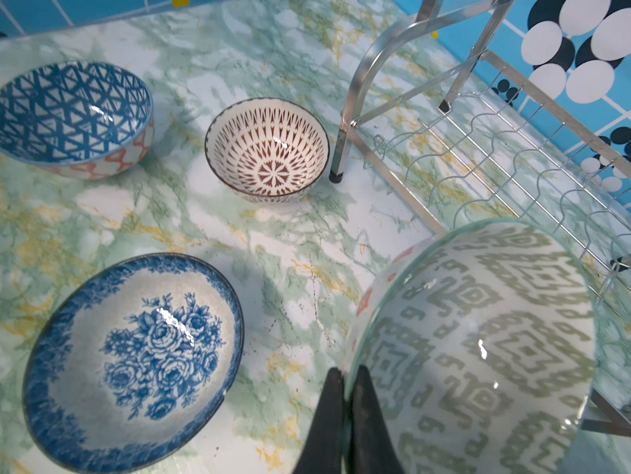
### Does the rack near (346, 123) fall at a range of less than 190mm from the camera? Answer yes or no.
No

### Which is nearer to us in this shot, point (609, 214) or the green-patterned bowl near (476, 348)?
The green-patterned bowl near (476, 348)

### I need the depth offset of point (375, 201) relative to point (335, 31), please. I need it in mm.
Approximately -150mm

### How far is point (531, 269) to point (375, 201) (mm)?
Approximately 213mm

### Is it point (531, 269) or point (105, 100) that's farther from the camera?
Point (105, 100)

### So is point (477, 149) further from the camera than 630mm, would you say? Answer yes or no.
No

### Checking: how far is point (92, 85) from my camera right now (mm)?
Approximately 285mm

